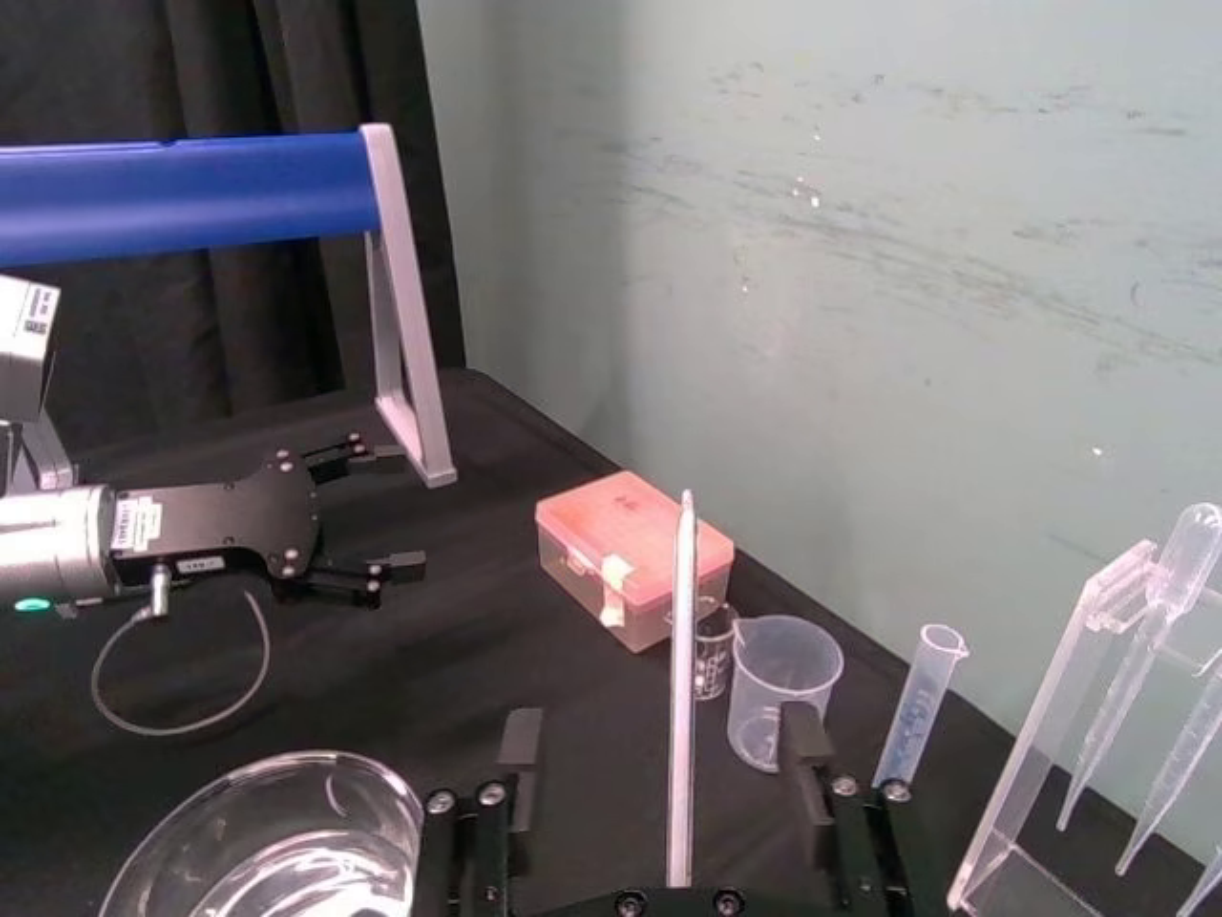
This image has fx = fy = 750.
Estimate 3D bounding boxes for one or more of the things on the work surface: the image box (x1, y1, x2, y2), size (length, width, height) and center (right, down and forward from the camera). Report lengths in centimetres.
- plastic graduated cylinder: [873, 625, 970, 787], [2.0, 1.4, 13.0], [13.4, 13.1, 33.7] cm
- clear plastic beaker: [727, 615, 844, 772], [5.6, 5.5, 6.8], [9.1, 12.9, 40.0] cm

